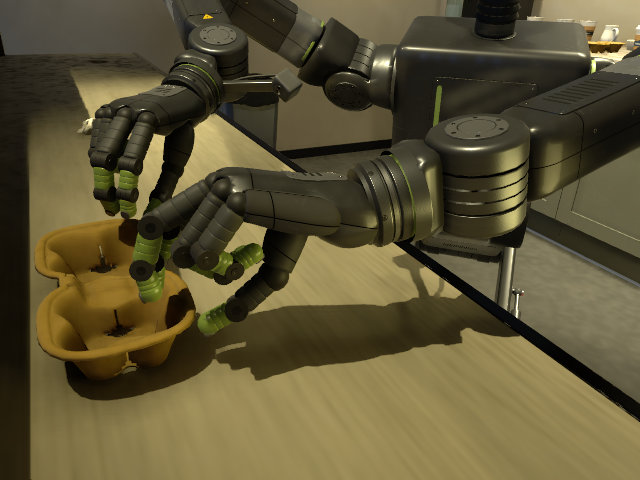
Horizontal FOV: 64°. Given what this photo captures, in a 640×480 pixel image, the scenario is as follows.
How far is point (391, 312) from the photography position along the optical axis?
0.444 m

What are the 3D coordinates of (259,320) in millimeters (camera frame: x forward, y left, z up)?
(427, 50, -67)

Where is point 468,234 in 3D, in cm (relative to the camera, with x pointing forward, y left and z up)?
(35.4, -10.2, 0.4)

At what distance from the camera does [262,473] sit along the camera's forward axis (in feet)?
0.961

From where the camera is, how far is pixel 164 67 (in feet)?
10.192

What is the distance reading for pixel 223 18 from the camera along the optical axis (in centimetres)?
62.4

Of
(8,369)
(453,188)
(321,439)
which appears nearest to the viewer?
(321,439)

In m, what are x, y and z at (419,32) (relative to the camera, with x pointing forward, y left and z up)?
(0.838, -0.162, 0.338)

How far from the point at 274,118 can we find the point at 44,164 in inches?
95.74

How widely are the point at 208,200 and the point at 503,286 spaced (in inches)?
44.21

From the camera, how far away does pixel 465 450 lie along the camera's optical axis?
31.2 cm

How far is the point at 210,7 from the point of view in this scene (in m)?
0.636

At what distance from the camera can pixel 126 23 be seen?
9.580 feet

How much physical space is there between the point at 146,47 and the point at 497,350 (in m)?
3.109

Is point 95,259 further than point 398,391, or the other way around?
point 95,259

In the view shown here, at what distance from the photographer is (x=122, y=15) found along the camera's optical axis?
2895 mm

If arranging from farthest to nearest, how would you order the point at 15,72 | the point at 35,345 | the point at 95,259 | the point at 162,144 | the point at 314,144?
the point at 314,144 → the point at 15,72 → the point at 162,144 → the point at 95,259 → the point at 35,345

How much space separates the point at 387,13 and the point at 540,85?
10.408ft

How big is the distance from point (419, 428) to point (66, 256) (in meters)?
0.345

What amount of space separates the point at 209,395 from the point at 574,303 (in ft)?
6.881

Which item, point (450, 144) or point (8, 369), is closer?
point (450, 144)

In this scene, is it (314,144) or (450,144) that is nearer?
(450,144)

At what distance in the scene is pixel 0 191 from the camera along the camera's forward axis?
2.177 ft
